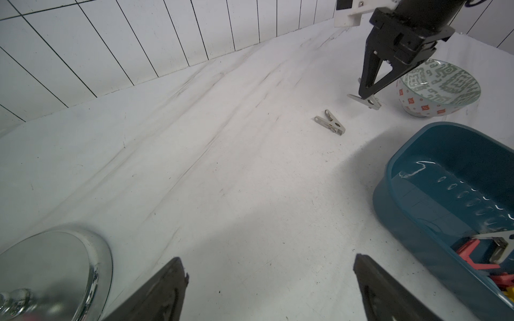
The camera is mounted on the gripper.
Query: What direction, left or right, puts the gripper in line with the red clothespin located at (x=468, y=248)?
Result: right
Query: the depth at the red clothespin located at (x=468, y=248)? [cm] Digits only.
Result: 21.1
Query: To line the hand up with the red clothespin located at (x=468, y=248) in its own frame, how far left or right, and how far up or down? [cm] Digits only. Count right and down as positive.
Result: [23.8, 9.3]
